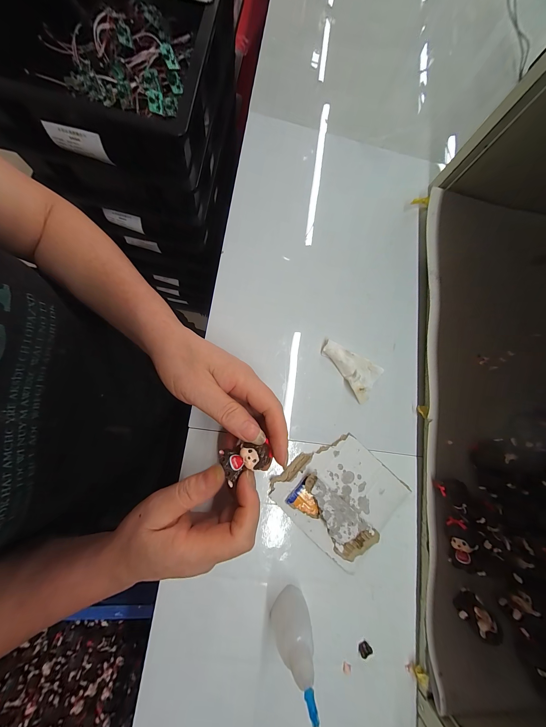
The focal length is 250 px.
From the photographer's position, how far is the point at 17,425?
7.30 inches

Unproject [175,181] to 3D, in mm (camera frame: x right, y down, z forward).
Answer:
(-155, -290, 394)

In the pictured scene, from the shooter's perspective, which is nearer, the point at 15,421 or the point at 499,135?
the point at 15,421

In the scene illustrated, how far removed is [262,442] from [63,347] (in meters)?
0.188

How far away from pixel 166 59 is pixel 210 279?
41.3 cm

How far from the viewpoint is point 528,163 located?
0.284 meters

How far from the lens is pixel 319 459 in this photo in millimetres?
258

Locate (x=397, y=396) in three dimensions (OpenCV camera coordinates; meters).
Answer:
(0.144, 0.038, 0.285)

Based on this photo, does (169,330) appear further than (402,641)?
No

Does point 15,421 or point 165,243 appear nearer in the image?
point 15,421

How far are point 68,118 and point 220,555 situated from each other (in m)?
0.528

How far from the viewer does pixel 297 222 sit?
43.6cm

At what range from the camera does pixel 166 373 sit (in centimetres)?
19.3

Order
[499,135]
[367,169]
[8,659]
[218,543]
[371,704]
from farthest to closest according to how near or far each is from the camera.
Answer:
[8,659] > [367,169] > [499,135] > [371,704] > [218,543]

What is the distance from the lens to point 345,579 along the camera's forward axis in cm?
24.2

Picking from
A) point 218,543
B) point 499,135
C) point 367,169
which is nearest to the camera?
point 218,543

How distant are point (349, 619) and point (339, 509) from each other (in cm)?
10.4

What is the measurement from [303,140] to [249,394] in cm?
34.8

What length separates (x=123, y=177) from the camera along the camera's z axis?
404 millimetres

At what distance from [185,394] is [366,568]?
0.249m

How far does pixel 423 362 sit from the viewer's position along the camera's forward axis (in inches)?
11.59

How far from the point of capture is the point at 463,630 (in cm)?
23.3

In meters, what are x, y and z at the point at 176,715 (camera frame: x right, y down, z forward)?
(-0.084, 0.305, 0.214)
